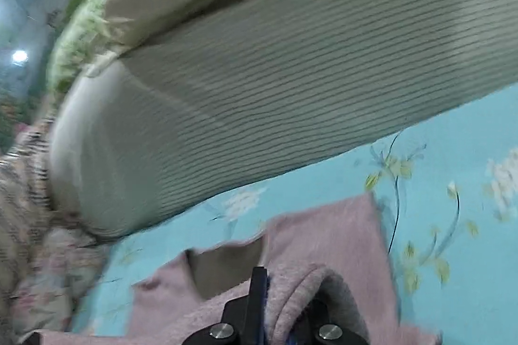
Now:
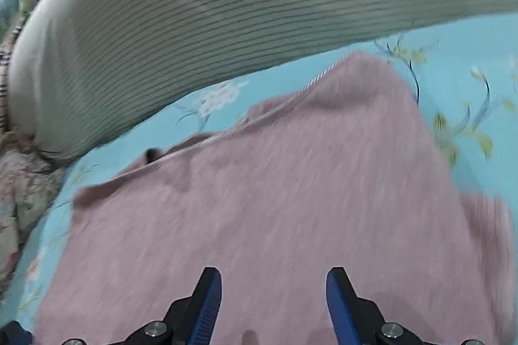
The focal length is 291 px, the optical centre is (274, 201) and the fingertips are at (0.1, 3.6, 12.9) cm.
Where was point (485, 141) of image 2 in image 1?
[443, 269]
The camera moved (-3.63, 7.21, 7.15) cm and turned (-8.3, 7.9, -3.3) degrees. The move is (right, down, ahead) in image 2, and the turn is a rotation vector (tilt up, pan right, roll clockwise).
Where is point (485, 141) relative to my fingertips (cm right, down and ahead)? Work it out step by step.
In image 1: (443, 269)
Lens distortion: too large to triangulate
Depth by eye ≈ 15.5 cm
Right of the camera ≈ 14.2 cm
Down from the camera ≈ -4.1 cm
Offset = (right, down, depth) − fingertips = (14.2, -4.1, 15.5) − (0.1, 3.6, 12.9) = (14.1, -7.7, 2.6) cm
Is that point where the fingertips would close? no
